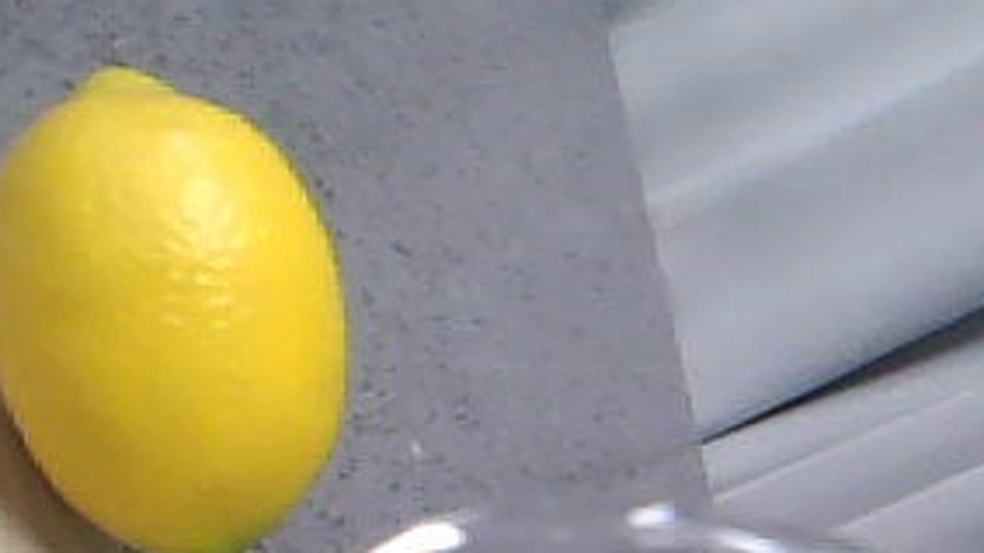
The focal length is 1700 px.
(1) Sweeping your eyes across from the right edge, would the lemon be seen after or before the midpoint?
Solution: after
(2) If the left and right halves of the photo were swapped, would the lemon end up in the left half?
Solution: no
